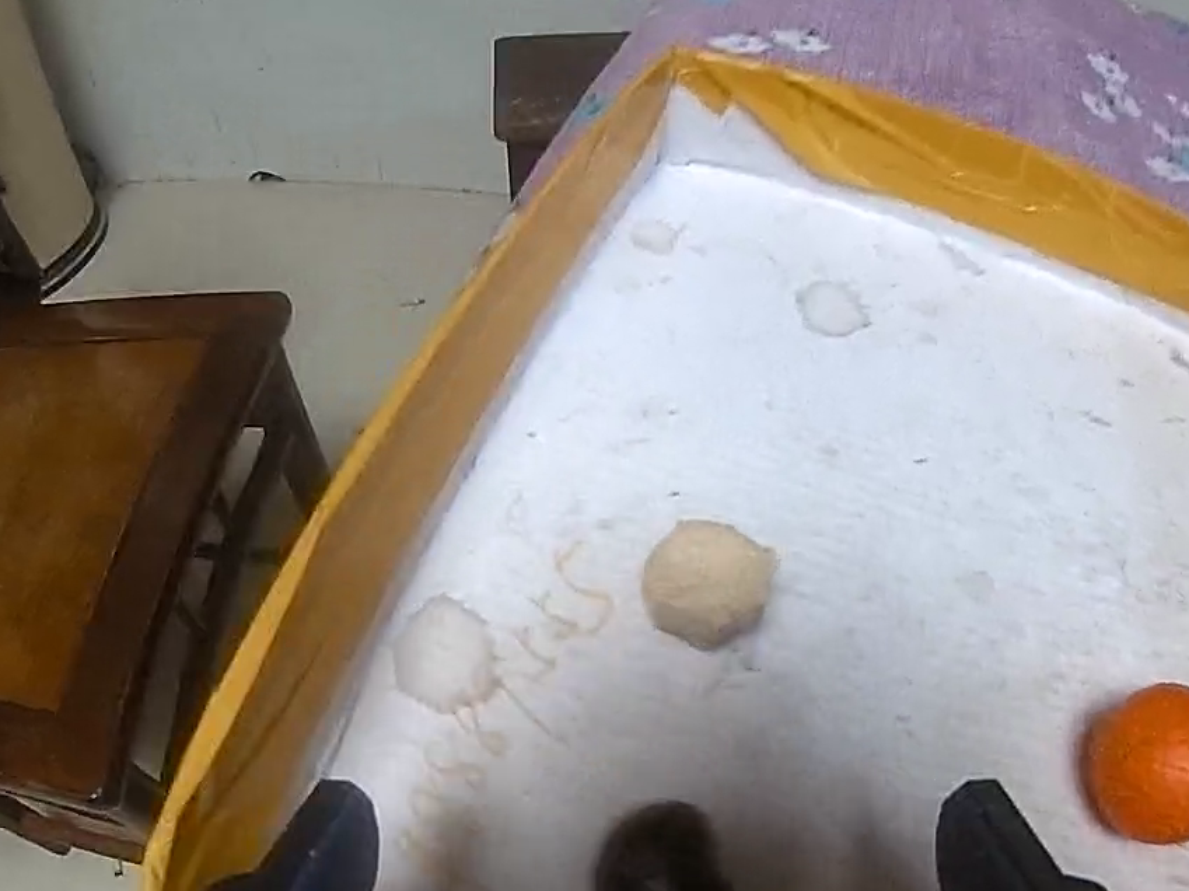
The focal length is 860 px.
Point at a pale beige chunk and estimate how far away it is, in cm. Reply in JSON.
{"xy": [707, 582], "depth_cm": 16.1}
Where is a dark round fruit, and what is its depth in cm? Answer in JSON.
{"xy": [660, 874], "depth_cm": 13.2}
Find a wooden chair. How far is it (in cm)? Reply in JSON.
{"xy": [21, 516], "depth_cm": 50.8}
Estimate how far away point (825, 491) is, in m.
0.199
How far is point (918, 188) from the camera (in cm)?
25.2
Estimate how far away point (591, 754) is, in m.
0.160
